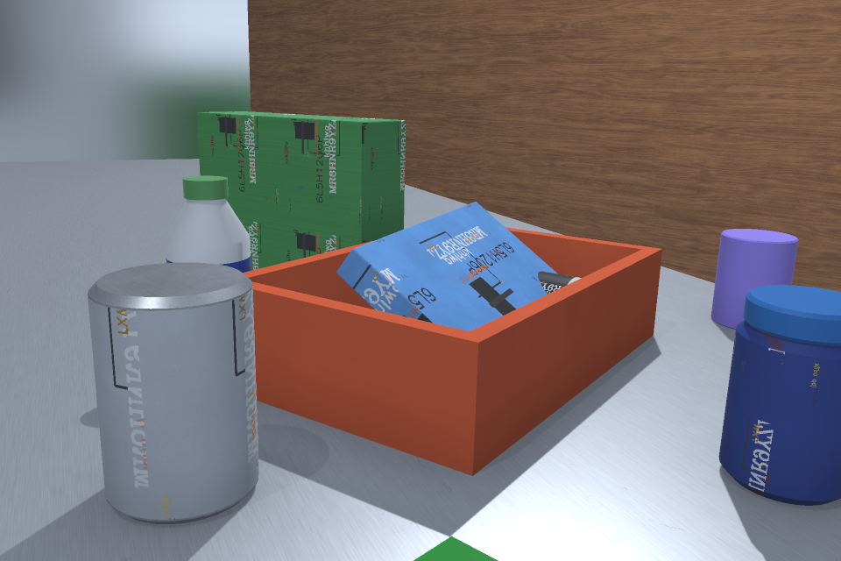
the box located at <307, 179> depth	66.9cm
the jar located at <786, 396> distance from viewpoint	36.8cm
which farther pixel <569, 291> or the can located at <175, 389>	pixel <569, 291>
